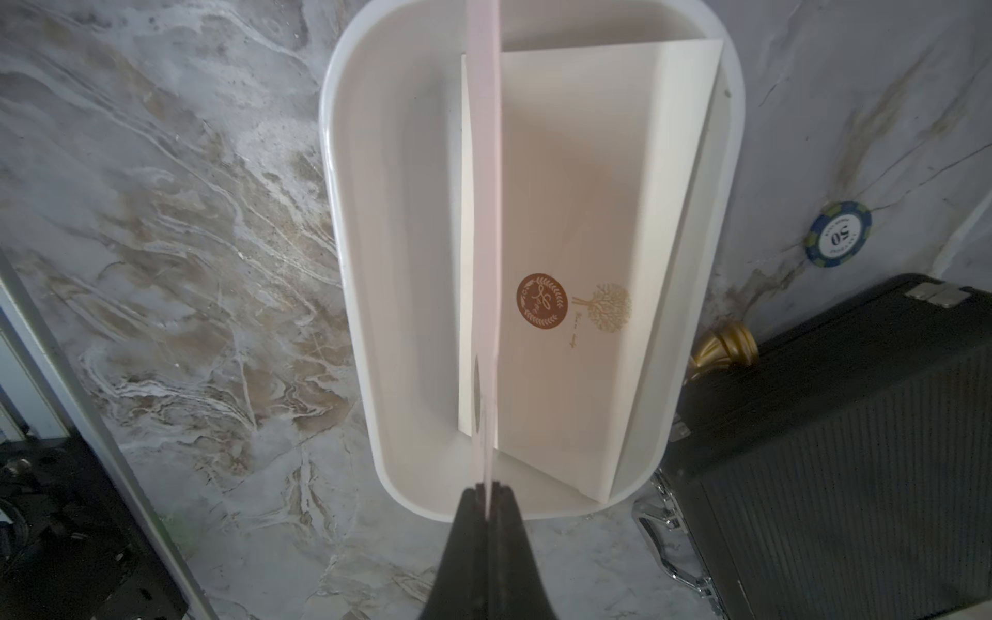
1. If a vertical line through the gripper splits the frame and I delete the piece lacking the black briefcase, is it the right or left piece that gets deleted?
Left.
2. If this photo were flipped left-to-right, on which side would the black briefcase appear, right or left?
Left.
3. If you were aiming the camera, would you swing it right or left to put the poker chip at <842, 227> dead centre?
Right.
4. Does moving the poker chip at <842, 227> to the image centre require decreasing its x-coordinate?
Yes.
